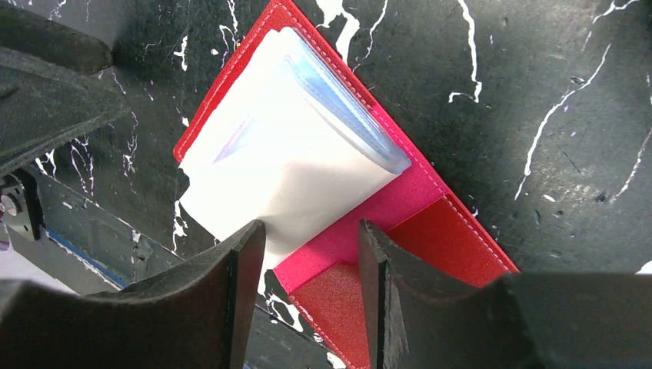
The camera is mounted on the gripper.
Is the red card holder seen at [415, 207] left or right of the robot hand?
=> Right.
